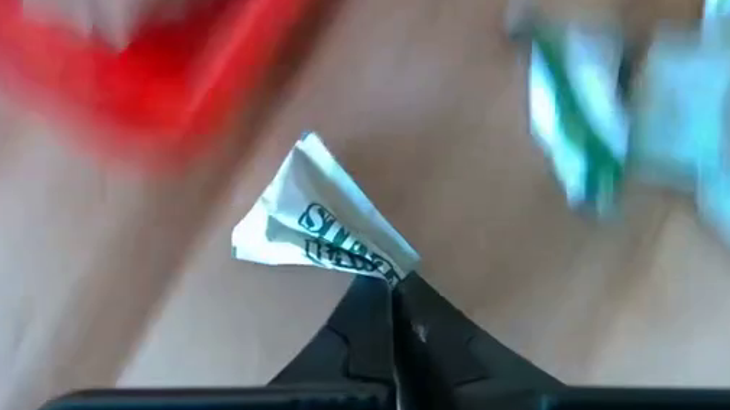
From the hand's current position, the white sachet at (312, 224) is to the left.
The gap between the jaw tips and the small red basket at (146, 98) is about 7.1 cm.
The white sachet at (312, 224) lies at roughly 10.3 cm from the camera.
In tool coordinates, the vertical delta from the gripper's pointing axis to the white sachet at (312, 224) is 1.8 cm up.
